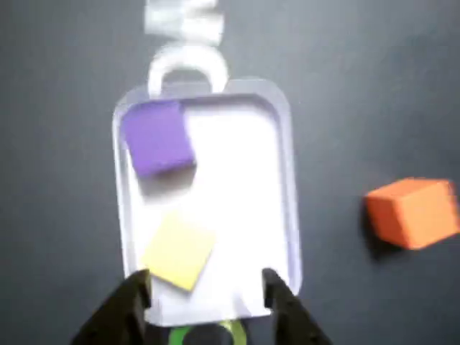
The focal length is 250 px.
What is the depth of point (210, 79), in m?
0.112
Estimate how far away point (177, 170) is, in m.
0.113
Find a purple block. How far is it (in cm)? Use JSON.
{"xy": [157, 137], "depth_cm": 9.5}
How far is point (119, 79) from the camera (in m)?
0.109
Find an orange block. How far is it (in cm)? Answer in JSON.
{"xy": [412, 213], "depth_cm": 10.1}
